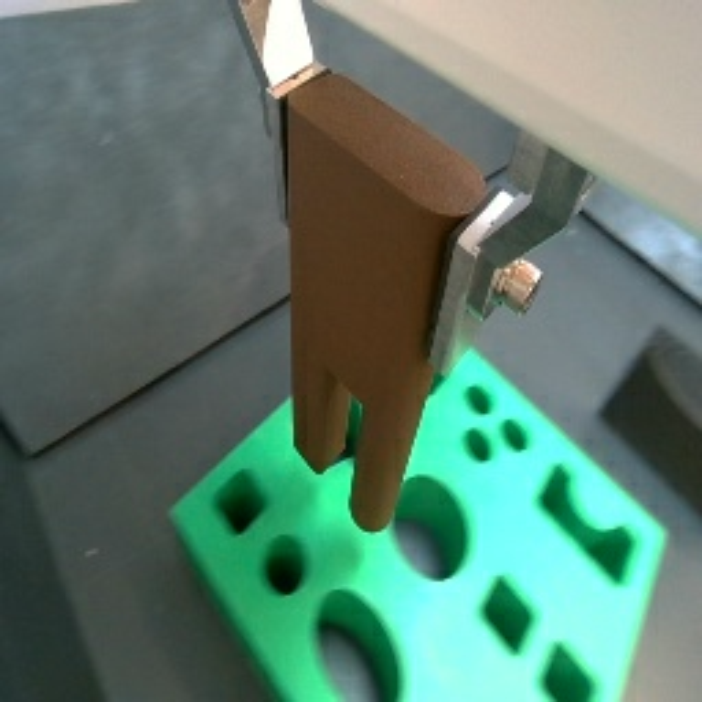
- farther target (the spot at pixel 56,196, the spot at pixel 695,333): The spot at pixel 695,333
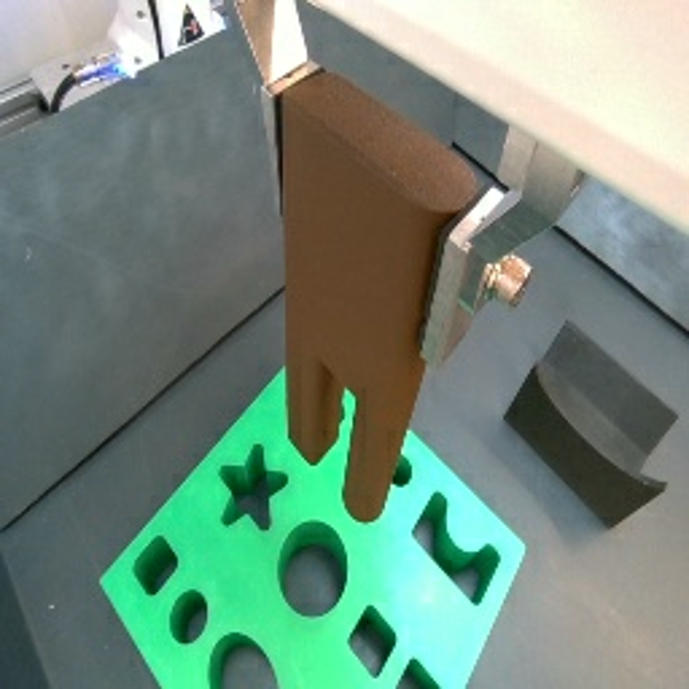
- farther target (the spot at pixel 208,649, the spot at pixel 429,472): The spot at pixel 429,472
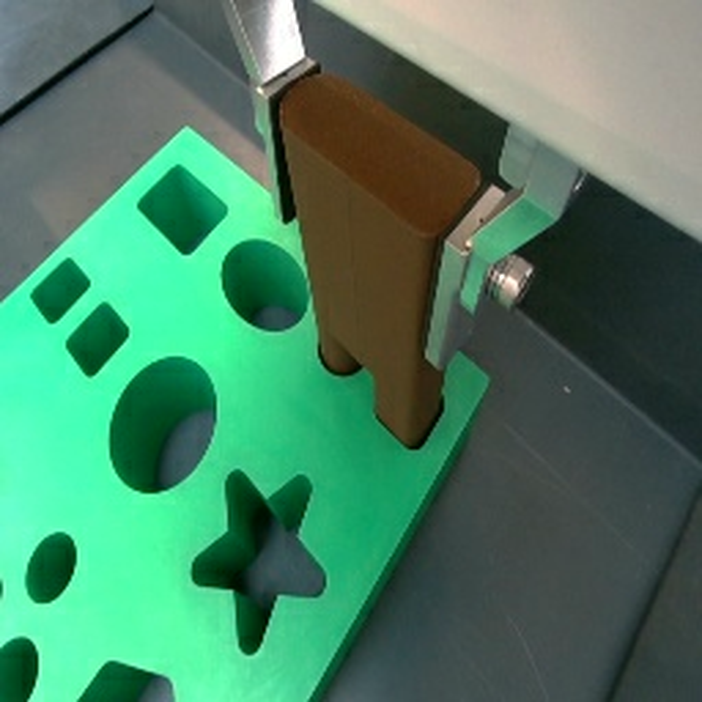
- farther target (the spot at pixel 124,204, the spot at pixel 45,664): The spot at pixel 124,204
